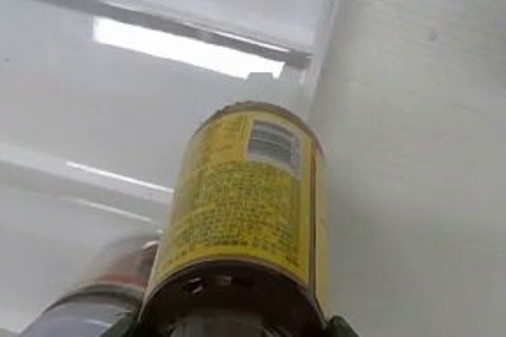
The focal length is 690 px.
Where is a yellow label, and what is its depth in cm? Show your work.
Location: (247, 193)
Opposite edges: (174, 197), (315, 207)
Size in the image = √((315 − 174)² + (207 − 197)²) = 141 px
Actual size ≈ 3.3 cm
Depth = focal length × actual size / size in the image = 690 × 3.3 / 141 = 16.1 cm
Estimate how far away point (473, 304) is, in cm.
31.9
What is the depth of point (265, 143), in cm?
17.9
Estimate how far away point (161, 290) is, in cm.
12.8
